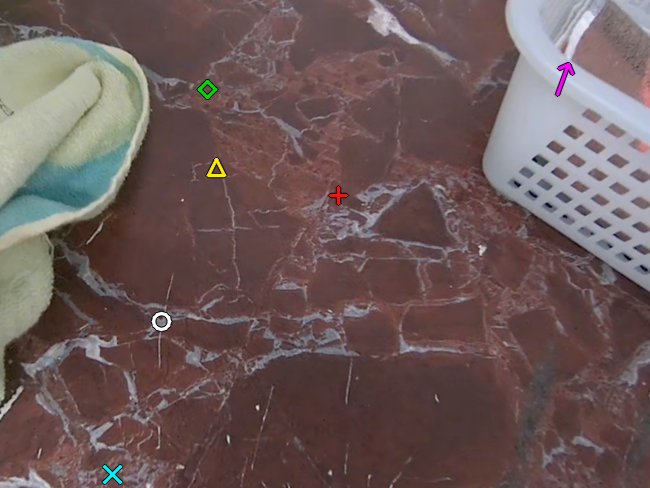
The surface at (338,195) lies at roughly 30.0 cm from the camera.
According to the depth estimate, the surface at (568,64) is 22.3 cm from the camera.
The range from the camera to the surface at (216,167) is 28.6 cm.
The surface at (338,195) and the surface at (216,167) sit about 7.0 cm from each other.
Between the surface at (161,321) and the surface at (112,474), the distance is 6.6 cm.
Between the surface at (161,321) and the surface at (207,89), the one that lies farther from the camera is the surface at (207,89).
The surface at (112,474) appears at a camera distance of 20.8 cm.
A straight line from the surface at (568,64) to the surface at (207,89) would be 18.7 cm long.
